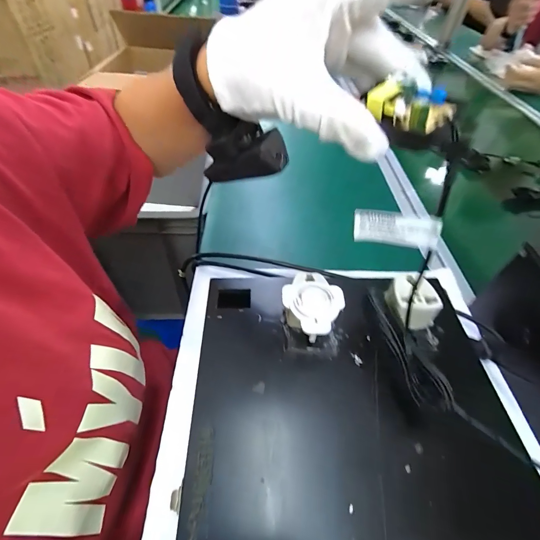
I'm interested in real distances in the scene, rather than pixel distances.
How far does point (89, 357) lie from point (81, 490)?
85 mm

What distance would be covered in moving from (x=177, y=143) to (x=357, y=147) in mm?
175

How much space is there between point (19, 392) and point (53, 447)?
4.0cm

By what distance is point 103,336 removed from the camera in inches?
9.29

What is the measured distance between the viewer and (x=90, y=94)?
0.899 feet

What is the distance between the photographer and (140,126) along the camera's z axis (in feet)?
0.907

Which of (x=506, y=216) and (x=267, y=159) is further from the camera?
(x=506, y=216)

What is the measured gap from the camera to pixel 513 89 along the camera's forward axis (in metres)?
0.912

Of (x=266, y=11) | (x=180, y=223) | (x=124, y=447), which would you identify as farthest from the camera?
(x=180, y=223)

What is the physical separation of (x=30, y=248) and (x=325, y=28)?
0.727ft

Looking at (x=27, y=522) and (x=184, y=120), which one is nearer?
(x=27, y=522)

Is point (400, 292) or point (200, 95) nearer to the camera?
point (200, 95)

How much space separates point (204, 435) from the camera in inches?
8.25

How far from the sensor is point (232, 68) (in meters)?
0.177

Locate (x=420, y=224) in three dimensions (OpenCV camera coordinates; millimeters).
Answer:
(85, -26, 174)

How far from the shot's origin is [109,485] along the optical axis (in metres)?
0.224

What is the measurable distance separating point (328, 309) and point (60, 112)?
0.259m

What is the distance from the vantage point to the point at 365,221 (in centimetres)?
18.6

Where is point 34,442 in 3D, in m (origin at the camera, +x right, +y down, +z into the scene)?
(-0.134, 0.098, 0.175)

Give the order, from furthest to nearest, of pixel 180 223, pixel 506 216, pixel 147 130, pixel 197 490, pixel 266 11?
pixel 506 216, pixel 180 223, pixel 147 130, pixel 197 490, pixel 266 11

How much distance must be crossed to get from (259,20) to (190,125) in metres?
0.109

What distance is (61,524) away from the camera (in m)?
0.190

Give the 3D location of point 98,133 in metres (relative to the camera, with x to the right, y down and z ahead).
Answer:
(-0.144, -0.115, 0.259)
